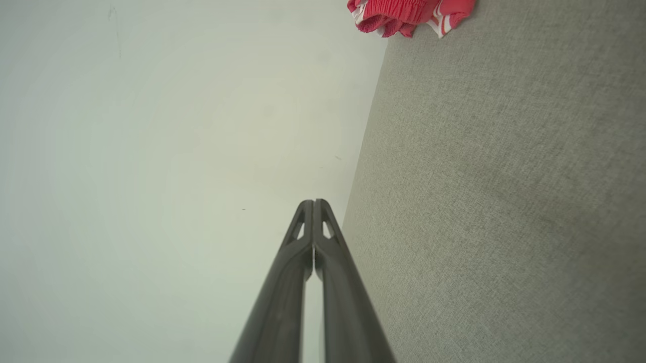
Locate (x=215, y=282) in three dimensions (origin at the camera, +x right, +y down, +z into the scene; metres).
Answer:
(-0.339, 0.266, 0.787)

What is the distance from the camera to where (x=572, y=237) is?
0.12 metres

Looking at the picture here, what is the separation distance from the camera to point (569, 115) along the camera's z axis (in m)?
0.12

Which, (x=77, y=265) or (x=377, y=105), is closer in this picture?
(x=377, y=105)

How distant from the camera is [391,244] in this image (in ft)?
0.90

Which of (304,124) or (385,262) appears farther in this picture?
(304,124)

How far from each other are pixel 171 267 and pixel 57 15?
64.8cm

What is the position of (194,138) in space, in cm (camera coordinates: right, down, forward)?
(-30.8, -14.6, 59.8)

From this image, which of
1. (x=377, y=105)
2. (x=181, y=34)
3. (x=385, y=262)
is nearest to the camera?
(x=385, y=262)

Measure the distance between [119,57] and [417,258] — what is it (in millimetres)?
681

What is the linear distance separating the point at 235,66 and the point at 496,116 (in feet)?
1.78

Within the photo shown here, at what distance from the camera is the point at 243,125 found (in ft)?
1.96

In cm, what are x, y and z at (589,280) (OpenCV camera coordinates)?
(12.5, 3.8, 10.8)

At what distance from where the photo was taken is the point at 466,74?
7.53 inches

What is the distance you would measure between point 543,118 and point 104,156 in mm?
800

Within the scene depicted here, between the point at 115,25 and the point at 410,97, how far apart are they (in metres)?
0.60

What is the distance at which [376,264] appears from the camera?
306 millimetres

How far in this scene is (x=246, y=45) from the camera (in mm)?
525

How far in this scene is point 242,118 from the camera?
589mm

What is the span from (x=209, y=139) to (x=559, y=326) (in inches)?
25.95

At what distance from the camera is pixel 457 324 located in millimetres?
177

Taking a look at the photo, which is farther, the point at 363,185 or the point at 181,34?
the point at 181,34

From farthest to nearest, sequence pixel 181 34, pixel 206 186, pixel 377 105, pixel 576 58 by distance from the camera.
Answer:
1. pixel 206 186
2. pixel 181 34
3. pixel 377 105
4. pixel 576 58
